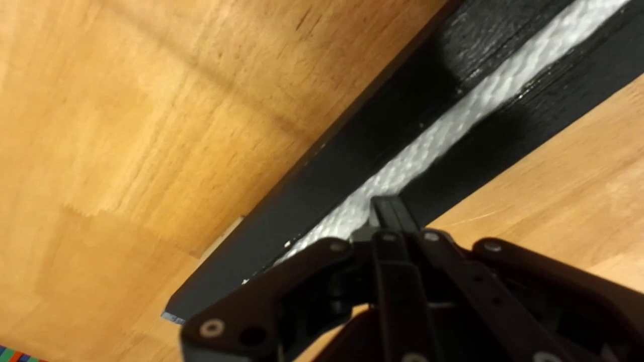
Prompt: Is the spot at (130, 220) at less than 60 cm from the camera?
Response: Yes.

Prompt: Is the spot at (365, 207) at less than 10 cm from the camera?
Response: No.

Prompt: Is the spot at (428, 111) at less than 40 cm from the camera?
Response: Yes.

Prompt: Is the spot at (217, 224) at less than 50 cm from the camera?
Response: Yes.

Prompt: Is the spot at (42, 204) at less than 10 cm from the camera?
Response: No.

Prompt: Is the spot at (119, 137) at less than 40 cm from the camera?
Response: Yes.

